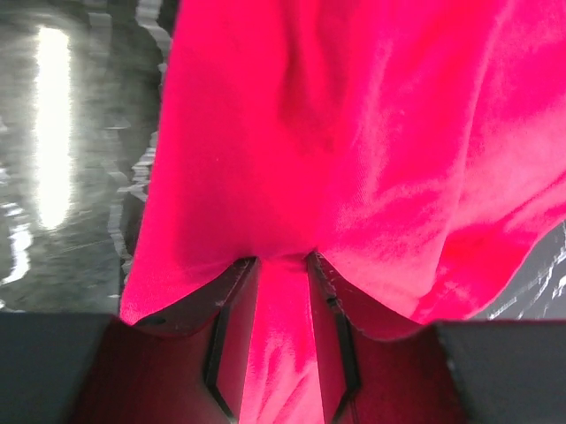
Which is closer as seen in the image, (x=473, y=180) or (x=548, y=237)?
(x=473, y=180)

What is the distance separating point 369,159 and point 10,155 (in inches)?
4.79

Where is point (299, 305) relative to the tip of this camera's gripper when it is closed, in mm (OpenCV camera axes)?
(9, 24, 18)

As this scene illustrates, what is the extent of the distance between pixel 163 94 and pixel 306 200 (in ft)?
0.209

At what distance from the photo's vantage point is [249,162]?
4.94 inches

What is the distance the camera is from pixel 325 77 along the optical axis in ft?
0.383

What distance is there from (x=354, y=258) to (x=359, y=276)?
0.043 feet

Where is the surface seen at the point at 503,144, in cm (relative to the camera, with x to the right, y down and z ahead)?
(10.1, -3.3, 15.7)

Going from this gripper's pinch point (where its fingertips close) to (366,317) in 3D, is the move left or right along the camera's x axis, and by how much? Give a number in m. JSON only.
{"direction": "right", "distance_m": 0.021}

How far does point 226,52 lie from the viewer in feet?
0.344

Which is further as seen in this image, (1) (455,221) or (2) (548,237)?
(2) (548,237)

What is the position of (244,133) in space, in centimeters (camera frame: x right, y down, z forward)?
(-1.4, -2.8, 12.0)

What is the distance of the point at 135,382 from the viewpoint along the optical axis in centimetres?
4.1

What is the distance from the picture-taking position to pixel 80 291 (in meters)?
0.137

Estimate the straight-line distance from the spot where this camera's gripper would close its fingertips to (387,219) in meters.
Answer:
0.051

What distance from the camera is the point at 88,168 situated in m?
0.112

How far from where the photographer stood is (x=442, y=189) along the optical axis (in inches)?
6.01

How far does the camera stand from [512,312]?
0.236 meters

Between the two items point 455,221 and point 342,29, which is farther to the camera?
point 455,221

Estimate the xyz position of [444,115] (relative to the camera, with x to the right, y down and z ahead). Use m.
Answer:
(0.064, -0.040, 0.137)

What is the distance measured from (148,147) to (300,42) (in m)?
0.060

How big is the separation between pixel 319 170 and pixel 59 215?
94mm

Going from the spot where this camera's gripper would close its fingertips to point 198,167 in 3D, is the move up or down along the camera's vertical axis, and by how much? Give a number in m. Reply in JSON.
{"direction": "up", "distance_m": 0.036}

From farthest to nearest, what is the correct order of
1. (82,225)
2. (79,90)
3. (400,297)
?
(400,297)
(82,225)
(79,90)

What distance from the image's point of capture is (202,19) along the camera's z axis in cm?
9.8

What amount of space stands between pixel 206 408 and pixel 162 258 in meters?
0.075

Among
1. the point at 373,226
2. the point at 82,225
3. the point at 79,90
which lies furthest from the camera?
the point at 373,226
